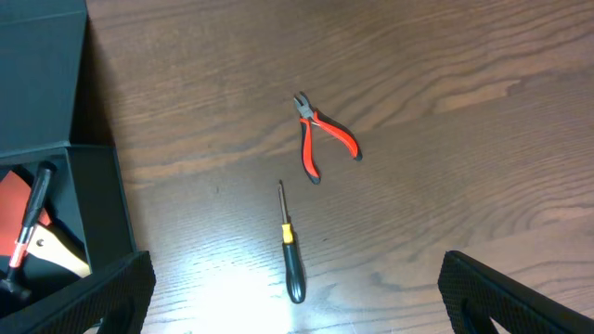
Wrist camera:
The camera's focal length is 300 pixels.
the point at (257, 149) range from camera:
37.4 cm
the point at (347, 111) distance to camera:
37.7 cm
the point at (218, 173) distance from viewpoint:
37.4 cm
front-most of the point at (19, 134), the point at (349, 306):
the point at (19, 134)
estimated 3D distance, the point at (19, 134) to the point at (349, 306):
41.0 cm
